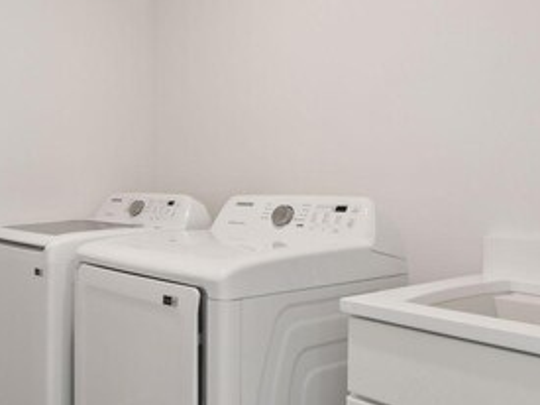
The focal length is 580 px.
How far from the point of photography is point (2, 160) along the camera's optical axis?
7.18 ft

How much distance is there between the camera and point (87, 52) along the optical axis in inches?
97.6

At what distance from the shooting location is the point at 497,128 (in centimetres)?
170

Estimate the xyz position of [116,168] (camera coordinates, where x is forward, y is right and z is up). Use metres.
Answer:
(2.61, -0.71, 0.16)

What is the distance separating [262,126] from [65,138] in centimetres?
85

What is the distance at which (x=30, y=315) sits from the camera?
1.75 m

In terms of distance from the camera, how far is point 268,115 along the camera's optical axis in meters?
2.25

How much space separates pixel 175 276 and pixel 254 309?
19 centimetres

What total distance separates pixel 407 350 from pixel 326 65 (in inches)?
44.9

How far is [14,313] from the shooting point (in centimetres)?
183

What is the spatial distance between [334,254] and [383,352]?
0.37m

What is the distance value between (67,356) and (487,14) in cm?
155

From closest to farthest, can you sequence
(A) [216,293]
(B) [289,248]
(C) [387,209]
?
(A) [216,293] < (B) [289,248] < (C) [387,209]

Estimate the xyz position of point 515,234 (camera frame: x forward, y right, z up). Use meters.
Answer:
(1.67, 0.61, -0.08)

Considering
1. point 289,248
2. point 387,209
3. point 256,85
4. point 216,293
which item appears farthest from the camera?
point 256,85

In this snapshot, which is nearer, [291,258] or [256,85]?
[291,258]

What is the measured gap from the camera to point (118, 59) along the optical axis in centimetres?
261

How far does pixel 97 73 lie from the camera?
2.52m

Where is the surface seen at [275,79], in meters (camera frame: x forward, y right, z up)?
(2.22, 0.01, 0.46)

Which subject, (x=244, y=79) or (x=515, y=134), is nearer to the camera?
(x=515, y=134)

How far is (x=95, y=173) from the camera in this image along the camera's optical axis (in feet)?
8.25

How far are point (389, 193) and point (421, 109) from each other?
0.27 m

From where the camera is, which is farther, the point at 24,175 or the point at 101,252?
the point at 24,175
